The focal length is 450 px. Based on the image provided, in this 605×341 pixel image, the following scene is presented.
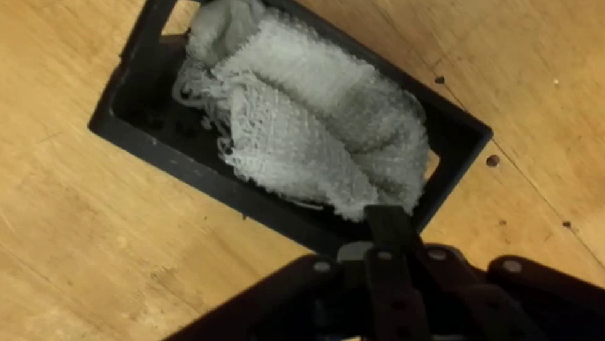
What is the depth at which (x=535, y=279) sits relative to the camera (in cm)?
11.4

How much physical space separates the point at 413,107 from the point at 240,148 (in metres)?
0.07

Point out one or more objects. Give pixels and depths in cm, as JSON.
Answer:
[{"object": "black rectangular bin", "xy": [203, 174], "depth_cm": 17.4}]

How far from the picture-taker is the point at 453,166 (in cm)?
18.2

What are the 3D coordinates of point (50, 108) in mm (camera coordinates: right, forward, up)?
(-168, 301, 41)

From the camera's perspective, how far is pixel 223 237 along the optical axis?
0.33 metres

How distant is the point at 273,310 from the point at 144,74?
120 millimetres

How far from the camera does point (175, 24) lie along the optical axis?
28.5 centimetres

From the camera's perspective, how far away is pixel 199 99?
0.751ft

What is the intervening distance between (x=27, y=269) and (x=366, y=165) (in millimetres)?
283

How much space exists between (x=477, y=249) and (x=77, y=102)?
303 millimetres

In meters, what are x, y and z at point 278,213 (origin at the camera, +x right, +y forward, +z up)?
(-0.010, 0.178, -0.017)

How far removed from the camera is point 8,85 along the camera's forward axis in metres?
0.30

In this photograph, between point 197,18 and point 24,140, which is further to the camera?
point 24,140

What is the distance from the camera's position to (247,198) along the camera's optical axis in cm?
17.7

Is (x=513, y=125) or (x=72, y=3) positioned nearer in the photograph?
(x=72, y=3)

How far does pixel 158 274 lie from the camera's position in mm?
341

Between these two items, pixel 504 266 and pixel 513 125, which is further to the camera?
pixel 513 125
